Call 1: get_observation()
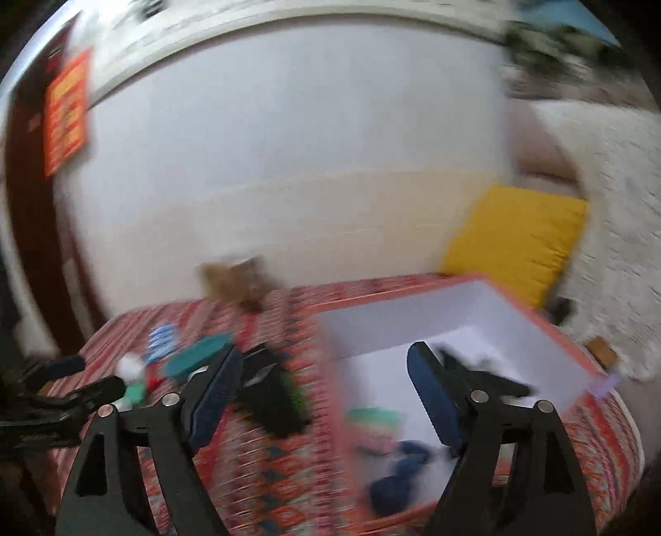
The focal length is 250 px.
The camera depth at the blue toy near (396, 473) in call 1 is 9.5 inches.
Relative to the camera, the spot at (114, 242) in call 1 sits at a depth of 28.3 inches.
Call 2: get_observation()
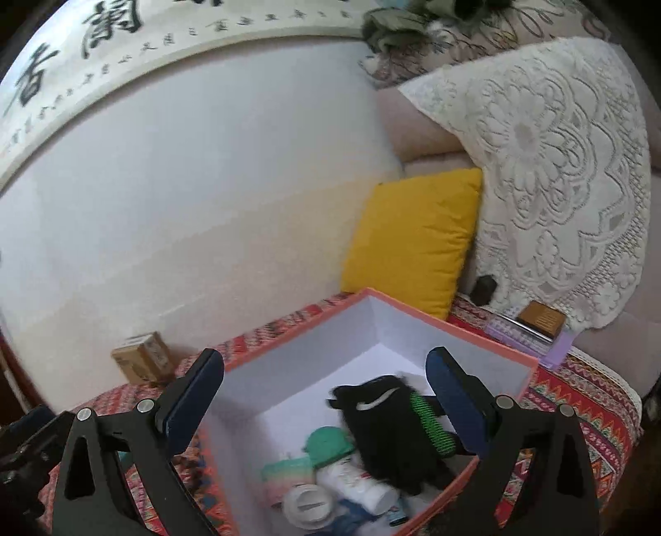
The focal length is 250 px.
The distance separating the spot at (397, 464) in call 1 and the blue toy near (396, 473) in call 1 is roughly 0.6 inches.
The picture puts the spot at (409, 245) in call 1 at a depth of 29.9 inches.
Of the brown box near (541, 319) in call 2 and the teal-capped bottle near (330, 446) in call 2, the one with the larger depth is the brown box.
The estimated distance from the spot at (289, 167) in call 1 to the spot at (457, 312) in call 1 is 22.0 inches.
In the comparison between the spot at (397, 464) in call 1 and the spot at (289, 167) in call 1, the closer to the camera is the spot at (397, 464) in call 1.
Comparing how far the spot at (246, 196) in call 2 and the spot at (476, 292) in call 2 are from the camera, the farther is the spot at (246, 196) in call 2.
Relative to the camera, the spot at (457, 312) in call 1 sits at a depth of 18.1 inches.
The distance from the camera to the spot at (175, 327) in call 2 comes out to 25.7 inches.
